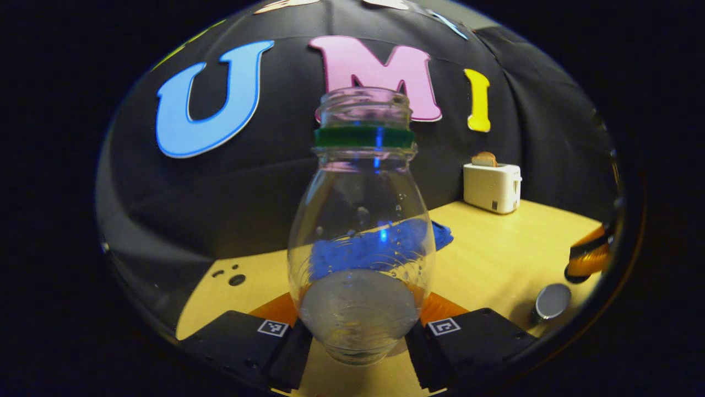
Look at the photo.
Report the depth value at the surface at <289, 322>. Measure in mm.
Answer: 68 millimetres
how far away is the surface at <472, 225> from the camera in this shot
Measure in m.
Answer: 0.402 metres
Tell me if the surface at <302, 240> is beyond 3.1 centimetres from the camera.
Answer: yes
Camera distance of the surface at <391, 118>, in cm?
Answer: 6.1 centimetres
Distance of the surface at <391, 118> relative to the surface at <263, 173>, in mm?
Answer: 380 millimetres
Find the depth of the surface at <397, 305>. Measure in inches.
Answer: 2.4 inches
